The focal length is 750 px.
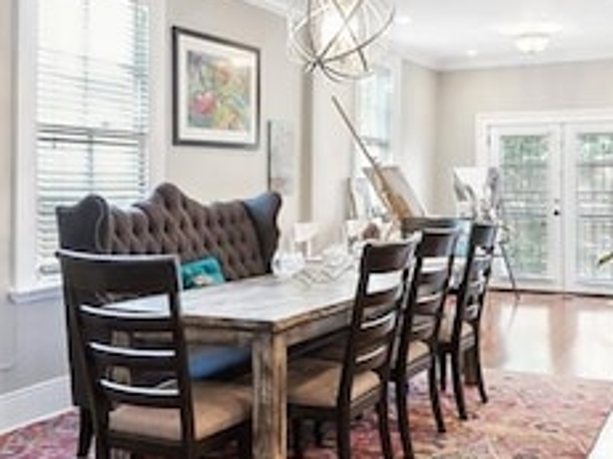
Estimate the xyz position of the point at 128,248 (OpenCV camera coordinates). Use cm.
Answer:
(-86, 8, 386)

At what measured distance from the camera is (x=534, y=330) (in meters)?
6.24

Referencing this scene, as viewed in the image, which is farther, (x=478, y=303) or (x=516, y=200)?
(x=516, y=200)

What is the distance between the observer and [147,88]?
4.72 meters

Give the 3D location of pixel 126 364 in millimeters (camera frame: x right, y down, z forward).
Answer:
(-562, 425, 2497)

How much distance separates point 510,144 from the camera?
28.1 ft

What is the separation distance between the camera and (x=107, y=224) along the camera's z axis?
3.69 meters

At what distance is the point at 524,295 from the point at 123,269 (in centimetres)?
652

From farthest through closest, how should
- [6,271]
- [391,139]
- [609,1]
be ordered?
[391,139] > [609,1] > [6,271]

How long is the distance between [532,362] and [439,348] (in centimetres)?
158

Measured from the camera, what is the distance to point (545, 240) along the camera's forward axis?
8397 millimetres

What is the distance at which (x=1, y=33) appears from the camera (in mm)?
3846

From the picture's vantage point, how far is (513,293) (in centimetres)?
829

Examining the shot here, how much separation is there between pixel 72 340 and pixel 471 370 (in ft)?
7.61

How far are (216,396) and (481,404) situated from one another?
1.93 meters

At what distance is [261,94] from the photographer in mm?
5732

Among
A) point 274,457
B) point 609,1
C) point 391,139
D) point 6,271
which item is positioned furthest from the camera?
point 391,139

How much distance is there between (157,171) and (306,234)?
1.35 m

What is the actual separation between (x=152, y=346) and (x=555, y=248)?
21.5ft

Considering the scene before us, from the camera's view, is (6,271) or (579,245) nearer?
(6,271)

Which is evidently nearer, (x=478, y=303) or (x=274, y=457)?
(x=274, y=457)

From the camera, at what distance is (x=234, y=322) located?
2612mm

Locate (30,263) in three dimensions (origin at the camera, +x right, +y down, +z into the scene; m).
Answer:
(-1.40, 0.17, 4.04)
